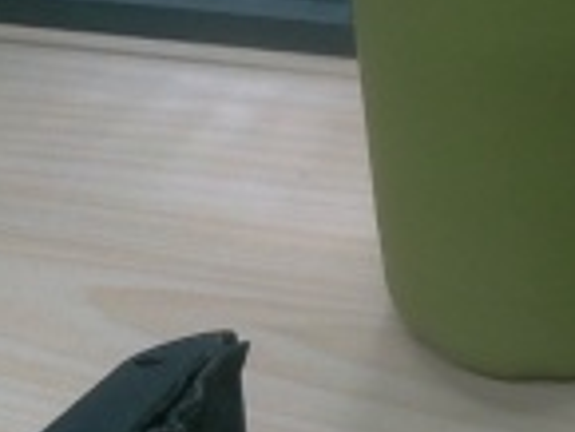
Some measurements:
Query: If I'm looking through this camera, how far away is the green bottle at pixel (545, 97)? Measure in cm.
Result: 14.3
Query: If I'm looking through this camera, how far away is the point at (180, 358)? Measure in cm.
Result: 8.8
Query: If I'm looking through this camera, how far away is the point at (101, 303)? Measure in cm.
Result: 22.6
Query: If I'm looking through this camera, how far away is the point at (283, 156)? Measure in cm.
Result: 27.6
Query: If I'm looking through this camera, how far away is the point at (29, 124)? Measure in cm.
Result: 31.3
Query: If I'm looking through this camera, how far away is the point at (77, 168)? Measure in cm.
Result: 28.5
